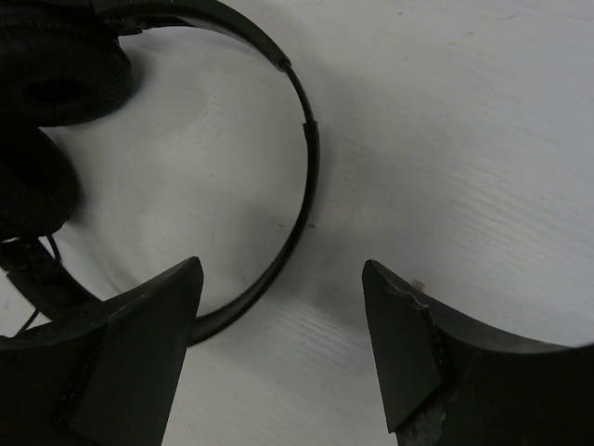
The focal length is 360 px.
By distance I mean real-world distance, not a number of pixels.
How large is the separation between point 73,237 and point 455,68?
21.6cm

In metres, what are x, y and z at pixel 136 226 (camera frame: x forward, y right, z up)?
(0.197, -0.087, 0.001)

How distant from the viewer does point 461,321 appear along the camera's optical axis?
0.085 metres

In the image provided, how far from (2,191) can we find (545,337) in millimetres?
240

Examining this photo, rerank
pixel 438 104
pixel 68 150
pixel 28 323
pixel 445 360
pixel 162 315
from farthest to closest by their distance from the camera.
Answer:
pixel 28 323 → pixel 68 150 → pixel 438 104 → pixel 162 315 → pixel 445 360

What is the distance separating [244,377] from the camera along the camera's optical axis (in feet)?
0.624

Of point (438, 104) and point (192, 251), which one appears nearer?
point (438, 104)

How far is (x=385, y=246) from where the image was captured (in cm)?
16.3

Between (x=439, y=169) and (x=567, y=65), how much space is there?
59 millimetres

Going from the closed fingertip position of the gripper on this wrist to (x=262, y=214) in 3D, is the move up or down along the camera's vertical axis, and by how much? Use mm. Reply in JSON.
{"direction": "up", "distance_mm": 23}

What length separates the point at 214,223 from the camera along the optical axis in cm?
18.4

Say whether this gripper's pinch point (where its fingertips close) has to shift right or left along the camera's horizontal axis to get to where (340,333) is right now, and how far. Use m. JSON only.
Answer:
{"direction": "right", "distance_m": 0.027}

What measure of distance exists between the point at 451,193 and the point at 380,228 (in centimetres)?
3.3

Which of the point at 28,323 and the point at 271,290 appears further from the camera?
the point at 28,323

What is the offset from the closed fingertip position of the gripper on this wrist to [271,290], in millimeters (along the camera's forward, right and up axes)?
(31, -6, -14)

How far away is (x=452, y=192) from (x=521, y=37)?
64 mm

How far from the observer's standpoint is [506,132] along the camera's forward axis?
14.5 centimetres

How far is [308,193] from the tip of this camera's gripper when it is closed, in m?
0.038

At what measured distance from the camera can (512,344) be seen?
0.224ft

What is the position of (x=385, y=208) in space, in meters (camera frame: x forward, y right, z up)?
(0.161, 0.039, 0.009)

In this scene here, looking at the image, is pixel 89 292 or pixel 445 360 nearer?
pixel 445 360

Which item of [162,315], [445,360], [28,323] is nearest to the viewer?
[445,360]

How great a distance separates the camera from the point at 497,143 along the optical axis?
14.6 centimetres

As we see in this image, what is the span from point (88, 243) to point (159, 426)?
0.136 m

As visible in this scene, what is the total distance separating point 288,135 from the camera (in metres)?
0.168

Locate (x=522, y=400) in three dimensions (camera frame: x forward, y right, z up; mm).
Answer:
(51, 32, -24)

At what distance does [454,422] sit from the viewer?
69 millimetres
